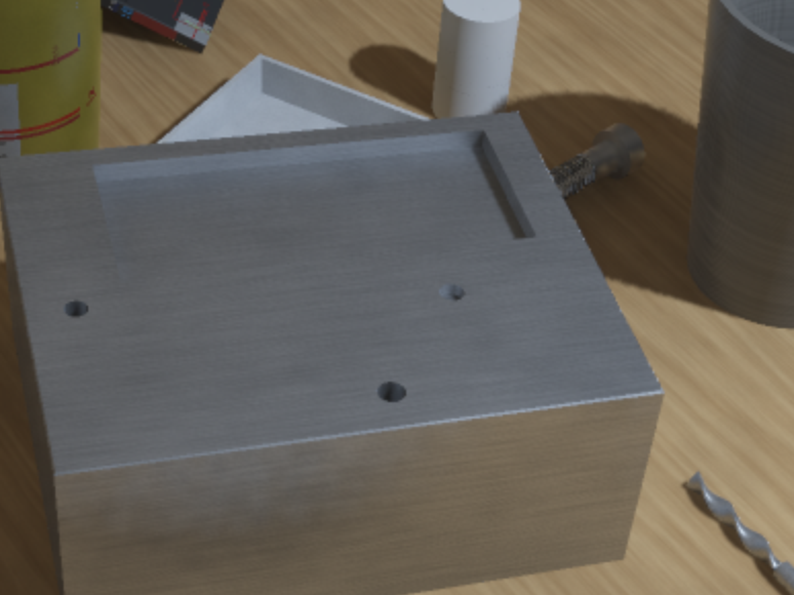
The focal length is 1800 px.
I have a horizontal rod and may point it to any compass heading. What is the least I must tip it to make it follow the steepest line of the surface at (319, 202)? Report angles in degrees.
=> 0
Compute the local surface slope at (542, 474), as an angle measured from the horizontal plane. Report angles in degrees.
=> 90
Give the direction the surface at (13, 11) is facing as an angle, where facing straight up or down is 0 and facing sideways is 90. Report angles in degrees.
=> 89
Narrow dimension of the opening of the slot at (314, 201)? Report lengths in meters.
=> 0.05
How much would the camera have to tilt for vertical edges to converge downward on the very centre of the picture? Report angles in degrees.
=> 50
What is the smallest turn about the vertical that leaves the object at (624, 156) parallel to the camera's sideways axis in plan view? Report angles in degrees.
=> 43
